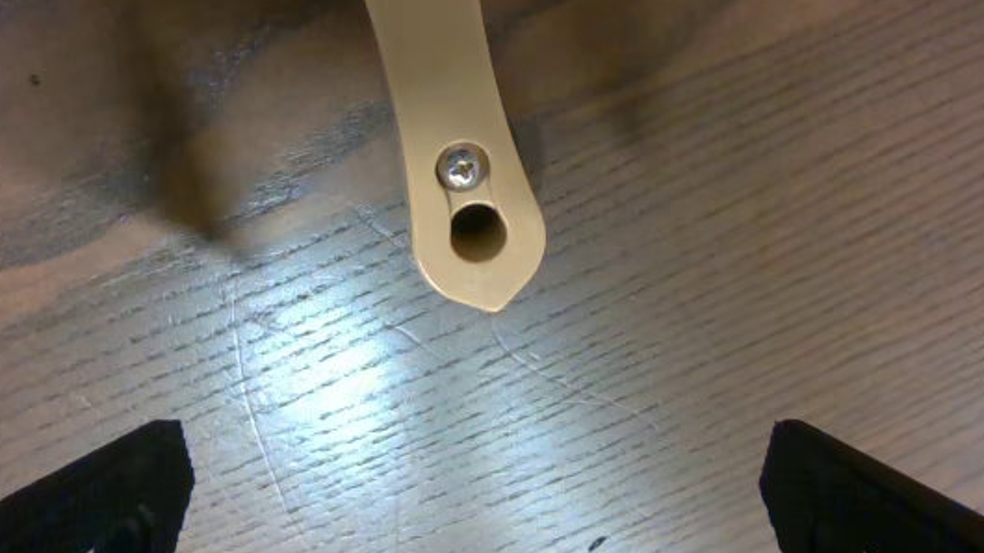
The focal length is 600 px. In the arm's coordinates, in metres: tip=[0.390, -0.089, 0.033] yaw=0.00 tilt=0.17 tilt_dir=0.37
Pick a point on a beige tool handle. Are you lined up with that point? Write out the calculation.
Beige tool handle: pixel (479, 234)
Spot straight below the gripper: (441, 335)
Error right in the picture ≈ 0.007 m
Error up in the picture ≈ 0.029 m
Picture right, in the arm's axes = (cos(yaw), sin(yaw)) = (cos(0.00), sin(0.00)) = (1.000, 0.000)
Picture up, in the arm's axes = (-sin(yaw), cos(yaw)) = (0.000, 1.000)
Move = error right × picture right + error up × picture up = 0.007 × (1.000, 0.000) + 0.029 × (0.000, 1.000) = (0.007, 0.029) m
Goal = tip + move = (0.390, -0.089) + (0.007, 0.029) = (0.397, -0.060) m
Distance to move = √(0.007² + 0.029²) = 0.030 m
Lined up (within 0.02 m)? 0.030 ≥ 0.02, so no
